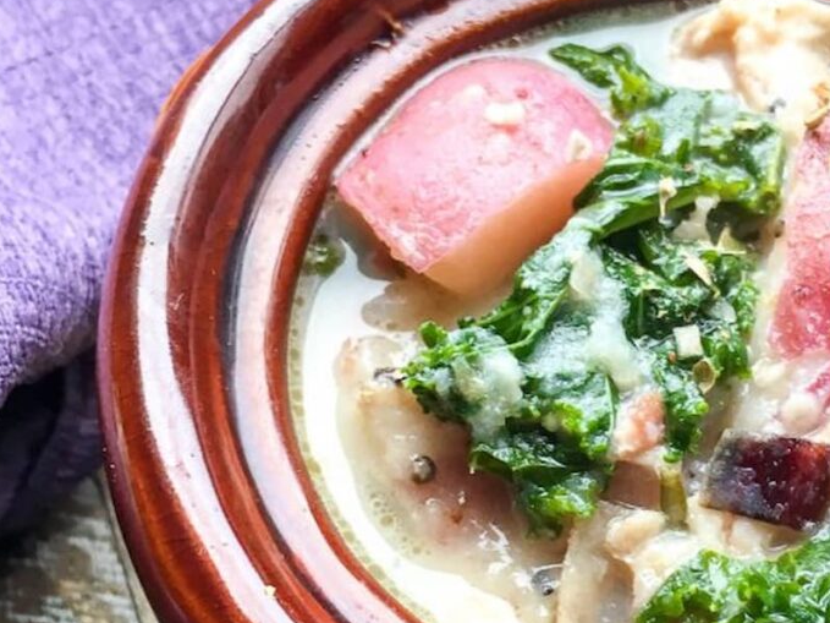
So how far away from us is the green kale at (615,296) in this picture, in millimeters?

270 mm

